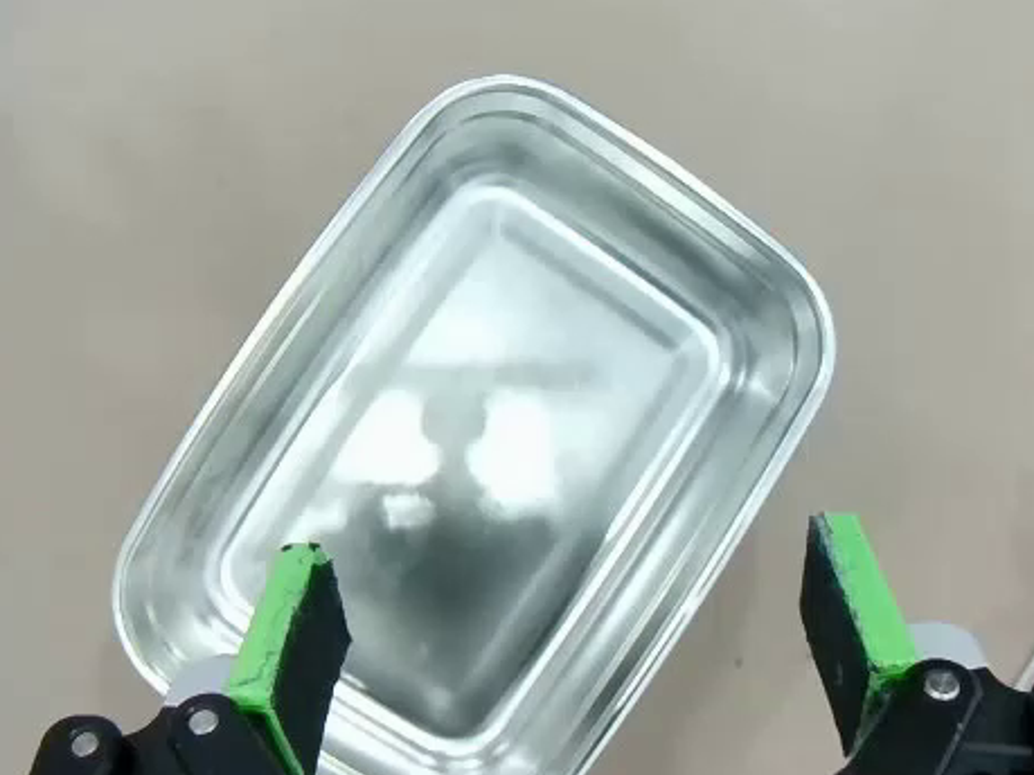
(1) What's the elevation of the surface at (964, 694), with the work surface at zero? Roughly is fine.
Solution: 17 centimeters
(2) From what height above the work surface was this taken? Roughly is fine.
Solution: 25 centimeters
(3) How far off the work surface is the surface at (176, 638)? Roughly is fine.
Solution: 0 centimeters
